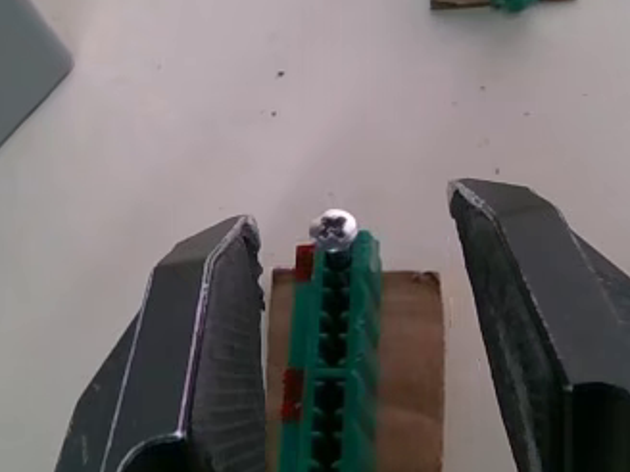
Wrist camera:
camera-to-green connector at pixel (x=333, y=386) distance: 10.0 cm
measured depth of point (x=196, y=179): 13.3 cm
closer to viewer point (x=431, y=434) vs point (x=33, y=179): point (x=431, y=434)
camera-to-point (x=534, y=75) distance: 13.3 cm
